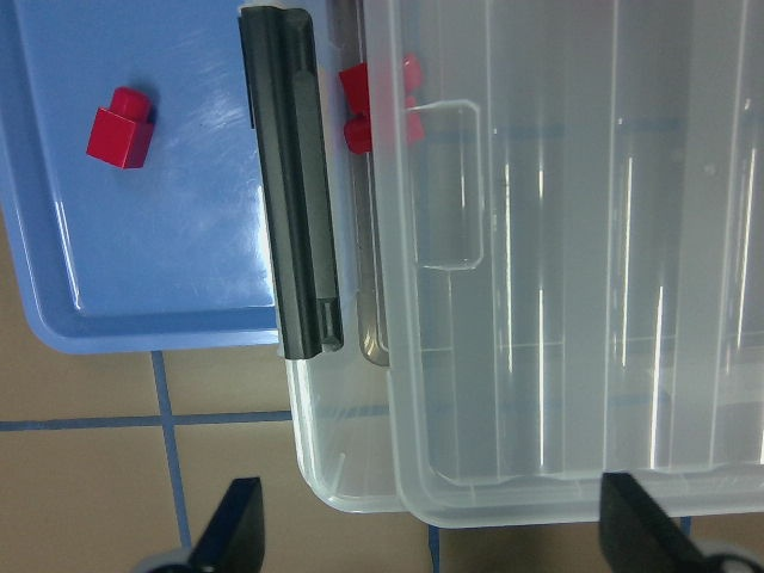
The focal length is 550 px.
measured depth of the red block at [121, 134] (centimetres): 41
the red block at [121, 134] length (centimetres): 6
